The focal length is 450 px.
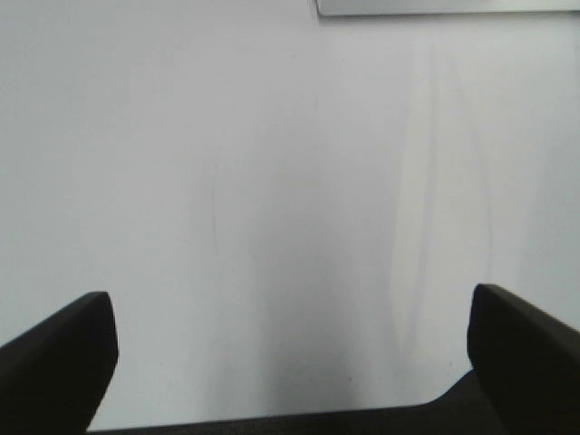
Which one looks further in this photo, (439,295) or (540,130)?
(540,130)

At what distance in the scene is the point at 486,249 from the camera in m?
0.35

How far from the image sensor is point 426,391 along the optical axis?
30.9cm

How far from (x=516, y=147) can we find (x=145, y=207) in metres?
0.32

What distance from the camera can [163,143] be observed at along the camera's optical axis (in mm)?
381

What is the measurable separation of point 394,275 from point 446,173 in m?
0.10

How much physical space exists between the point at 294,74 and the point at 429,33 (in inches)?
5.63

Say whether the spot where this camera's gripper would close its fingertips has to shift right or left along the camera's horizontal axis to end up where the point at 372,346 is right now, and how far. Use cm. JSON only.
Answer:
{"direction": "right", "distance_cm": 6.0}

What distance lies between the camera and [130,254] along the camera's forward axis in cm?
33.9

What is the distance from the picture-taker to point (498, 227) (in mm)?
360

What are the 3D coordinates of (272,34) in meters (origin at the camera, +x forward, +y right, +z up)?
(0.437, -0.016, 0.159)

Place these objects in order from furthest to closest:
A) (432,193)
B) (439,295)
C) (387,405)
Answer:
(432,193) → (439,295) → (387,405)

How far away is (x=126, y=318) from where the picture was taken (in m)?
0.32

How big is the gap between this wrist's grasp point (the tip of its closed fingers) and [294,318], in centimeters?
21.0

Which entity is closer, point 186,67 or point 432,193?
point 432,193

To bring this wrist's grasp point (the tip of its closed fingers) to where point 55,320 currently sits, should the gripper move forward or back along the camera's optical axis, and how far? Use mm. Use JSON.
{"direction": "back", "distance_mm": 20}

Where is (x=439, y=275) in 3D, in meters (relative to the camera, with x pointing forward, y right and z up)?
(0.341, 0.115, -0.059)

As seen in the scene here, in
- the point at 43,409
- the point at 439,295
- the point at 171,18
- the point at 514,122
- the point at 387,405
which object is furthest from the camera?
the point at 171,18

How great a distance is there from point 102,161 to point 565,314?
0.38 metres

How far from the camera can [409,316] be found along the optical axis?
327 millimetres

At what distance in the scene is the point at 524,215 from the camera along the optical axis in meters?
0.36

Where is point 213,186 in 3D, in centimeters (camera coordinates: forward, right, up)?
(36.6, -6.1, 0.9)

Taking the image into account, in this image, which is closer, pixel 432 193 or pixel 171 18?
pixel 432 193

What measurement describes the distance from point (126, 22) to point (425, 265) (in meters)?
0.36

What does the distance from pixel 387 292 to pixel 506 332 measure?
9.28 inches

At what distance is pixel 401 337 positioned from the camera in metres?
0.32

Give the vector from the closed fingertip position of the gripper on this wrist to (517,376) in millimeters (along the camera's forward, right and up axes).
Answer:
(-21, 51, -8)
